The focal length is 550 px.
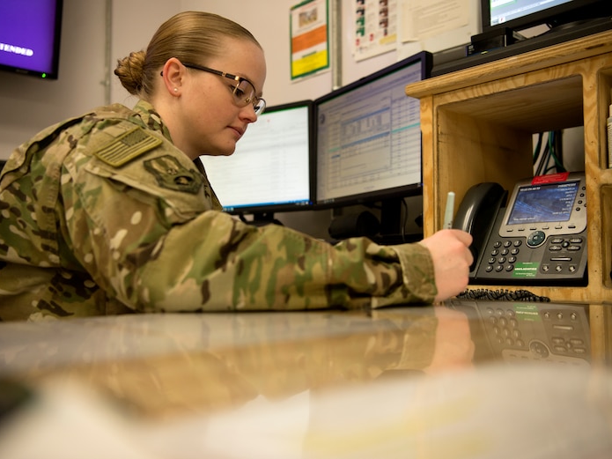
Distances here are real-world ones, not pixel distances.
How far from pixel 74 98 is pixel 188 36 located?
166 cm

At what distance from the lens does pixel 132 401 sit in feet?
0.75

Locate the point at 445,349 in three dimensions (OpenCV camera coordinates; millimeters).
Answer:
(97, 84, 386)

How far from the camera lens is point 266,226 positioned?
0.63m

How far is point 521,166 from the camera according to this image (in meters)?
1.37

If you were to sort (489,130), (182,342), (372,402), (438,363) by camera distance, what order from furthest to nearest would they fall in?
(489,130), (182,342), (438,363), (372,402)

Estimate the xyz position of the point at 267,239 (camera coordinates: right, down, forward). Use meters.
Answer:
(-0.04, 0.01, 0.62)

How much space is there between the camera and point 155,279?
0.59 meters

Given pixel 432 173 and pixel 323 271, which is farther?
pixel 432 173

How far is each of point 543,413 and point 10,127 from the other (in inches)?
99.3

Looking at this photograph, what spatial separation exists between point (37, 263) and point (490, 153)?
0.98 metres

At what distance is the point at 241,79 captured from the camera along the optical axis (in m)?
1.09

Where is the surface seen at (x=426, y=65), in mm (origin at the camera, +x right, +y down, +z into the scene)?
(309, -419, 1412)

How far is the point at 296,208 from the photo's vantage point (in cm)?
195

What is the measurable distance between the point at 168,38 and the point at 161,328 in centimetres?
78

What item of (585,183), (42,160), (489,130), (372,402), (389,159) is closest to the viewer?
(372,402)

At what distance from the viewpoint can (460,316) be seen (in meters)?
0.60

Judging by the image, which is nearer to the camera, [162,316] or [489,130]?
[162,316]

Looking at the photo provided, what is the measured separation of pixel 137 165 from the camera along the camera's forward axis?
25.3 inches

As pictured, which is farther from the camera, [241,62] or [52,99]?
[52,99]

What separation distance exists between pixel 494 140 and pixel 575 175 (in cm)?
26

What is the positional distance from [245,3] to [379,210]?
1.31 meters

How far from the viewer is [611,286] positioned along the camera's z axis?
2.94 ft
